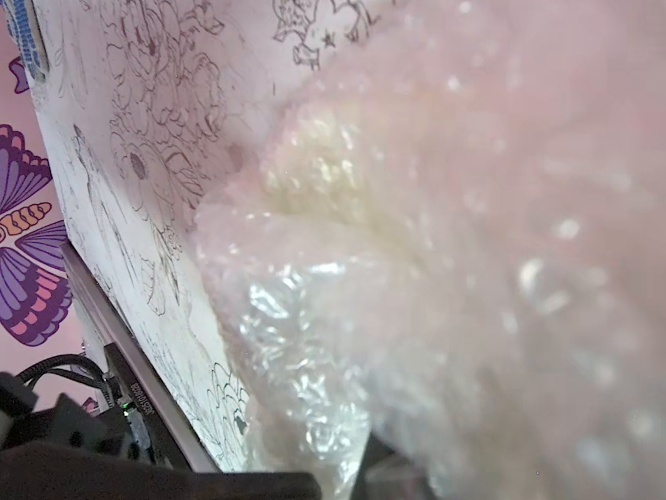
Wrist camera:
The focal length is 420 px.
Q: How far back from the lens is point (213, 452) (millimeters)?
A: 322
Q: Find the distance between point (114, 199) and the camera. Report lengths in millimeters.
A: 337
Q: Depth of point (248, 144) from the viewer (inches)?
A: 6.1
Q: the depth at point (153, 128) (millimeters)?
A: 228
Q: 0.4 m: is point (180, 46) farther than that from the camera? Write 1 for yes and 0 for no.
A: 0
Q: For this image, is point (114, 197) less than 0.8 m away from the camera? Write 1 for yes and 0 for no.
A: 1
